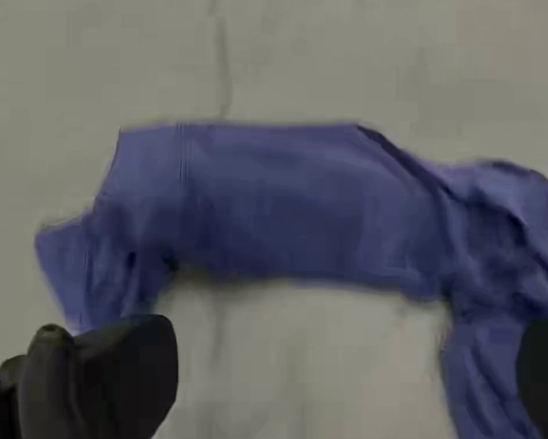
nearer to lens (the point at column 328, row 97 / the point at column 359, row 172)	The point at column 359, row 172
nearer to lens (the point at column 79, row 136 / the point at column 317, row 53)	The point at column 79, row 136
lens-to-point at column 358, row 315 distance	193mm
lens-to-point at column 165, row 212 distance	191mm
the point at column 333, row 371 depth from viewpoint	181mm
